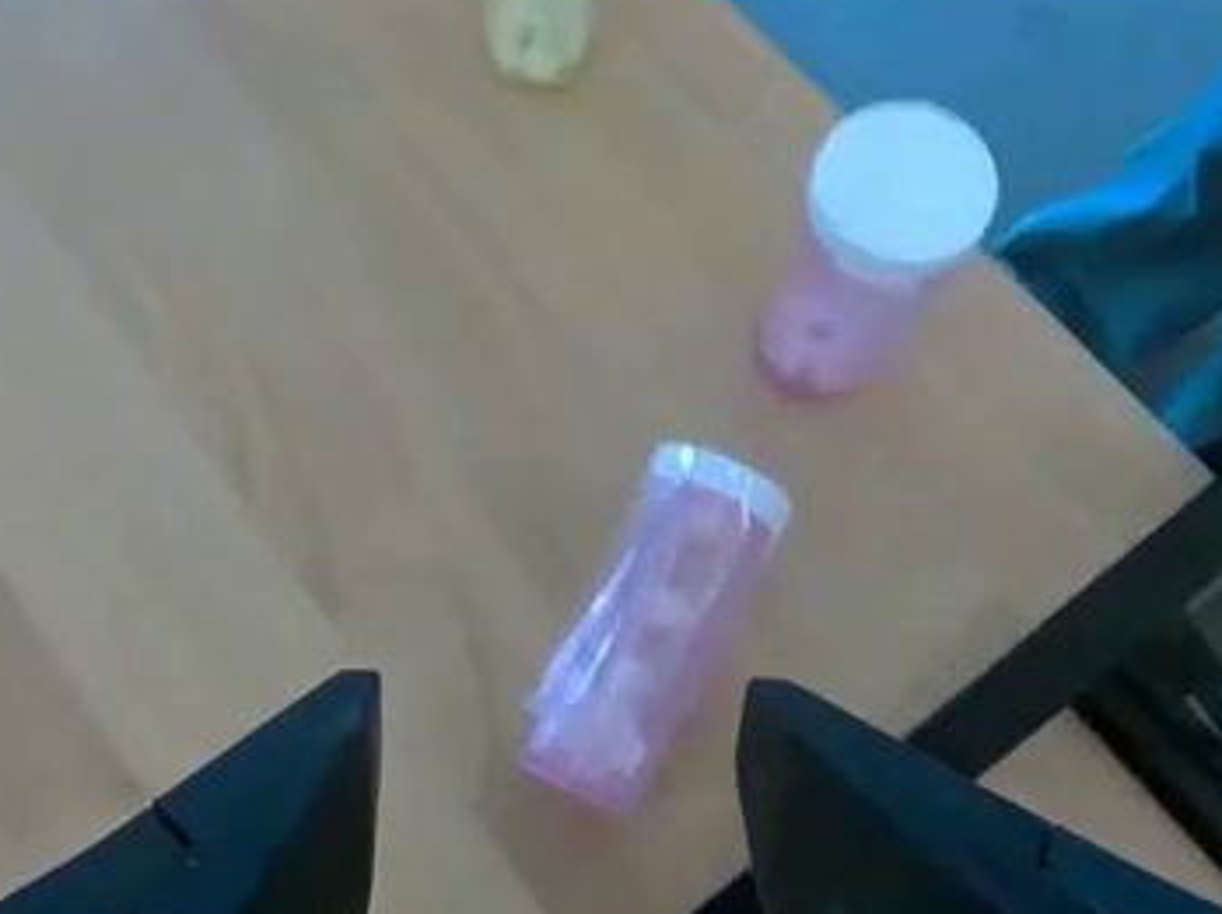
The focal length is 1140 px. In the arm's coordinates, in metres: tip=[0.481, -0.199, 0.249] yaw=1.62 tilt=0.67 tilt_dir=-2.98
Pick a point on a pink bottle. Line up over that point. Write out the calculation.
Pink bottle: at (653, 625)
Where the gripper would land: (571, 810)
Offset right in the picture ≈ 0.016 m
Offset up in the picture ≈ 0.032 m
Picture right, in the arm's axes = (cos(yaw), sin(yaw)) = (cos(1.62), sin(1.62)) = (-0.049, 0.999)
Picture up, in the arm's axes = (-sin(yaw), cos(yaw)) = (-0.999, -0.049)
Move = offset right * picture right + offset up * picture up = 0.016 * (-0.049, 0.999) + 0.032 * (-0.999, -0.049) = (-0.033, 0.014) m
Target = tip + move = (0.481, -0.199) + (-0.033, 0.014) = (0.448, -0.185) m
Distance to move = sqrt((-0.033)^2 + 0.014^2) = 0.036 m
Already lined up (within 0.02 m)? 0.036 >= 0.02, so no
